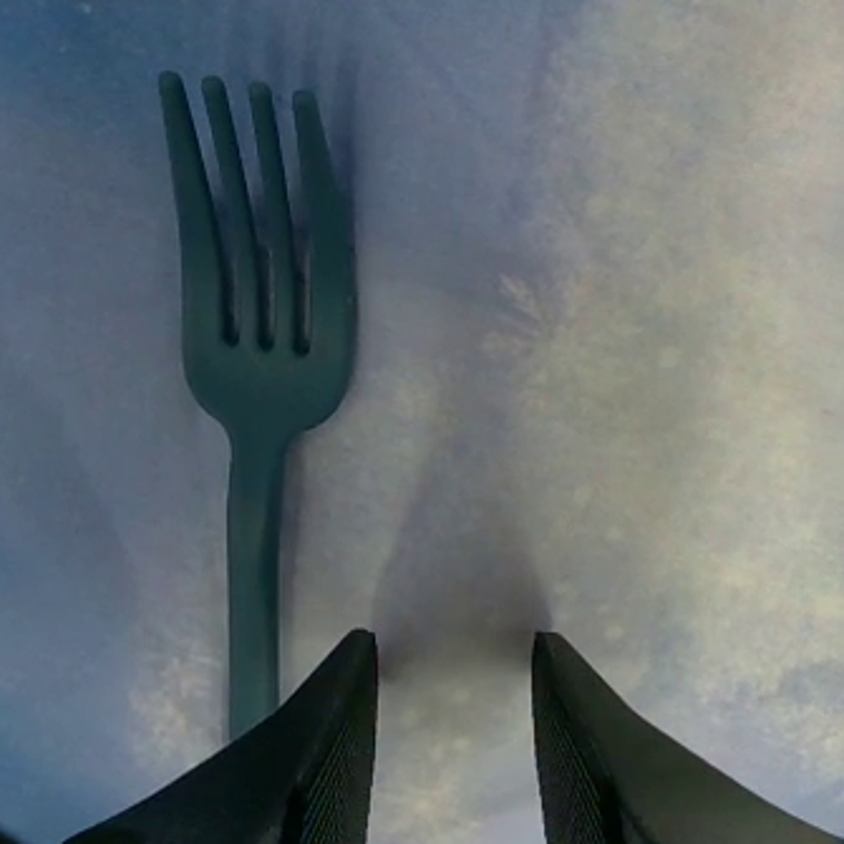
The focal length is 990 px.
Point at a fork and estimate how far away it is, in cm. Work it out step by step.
Position in the image: (265, 326)
Endpoints: (202, 405), (342, 393)
Size in pixels = sqrt((342 - 202)^2 + (405 - 393)^2) = 141 px
True size: about 2.0 cm
Depth = focal length * true size / size in pixels = 990 * 2.0 / 141 = 14.0 cm
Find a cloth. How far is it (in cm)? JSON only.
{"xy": [820, 288], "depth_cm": 12.2}
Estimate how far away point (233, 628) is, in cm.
15.3
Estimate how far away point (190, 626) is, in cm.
15.4
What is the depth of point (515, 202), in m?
0.118
